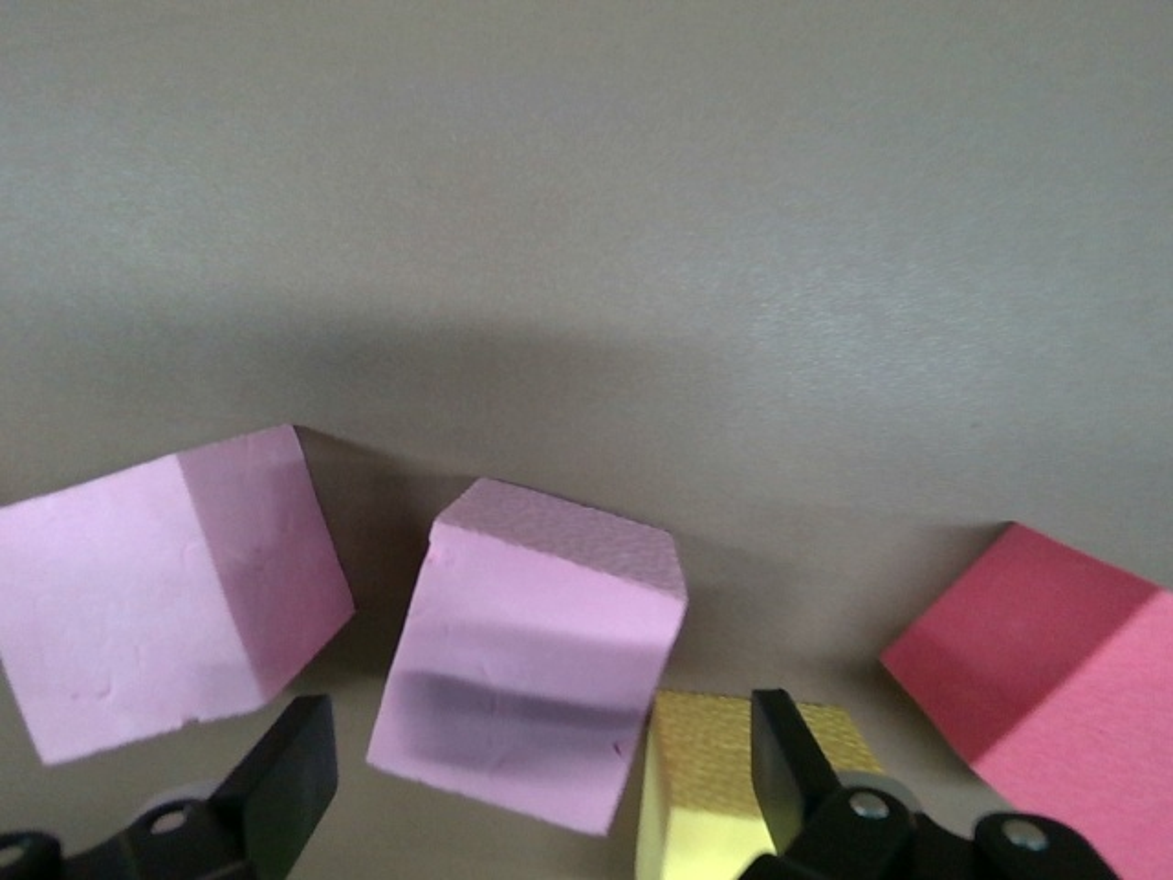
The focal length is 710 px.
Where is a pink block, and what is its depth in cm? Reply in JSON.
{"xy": [530, 677], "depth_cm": 16.0}
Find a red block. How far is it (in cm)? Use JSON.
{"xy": [1043, 662], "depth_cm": 16.6}
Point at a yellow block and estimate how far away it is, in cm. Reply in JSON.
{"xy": [735, 789], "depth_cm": 17.7}
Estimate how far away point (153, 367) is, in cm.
21.5
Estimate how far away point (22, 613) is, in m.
0.170
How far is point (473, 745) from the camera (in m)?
0.163
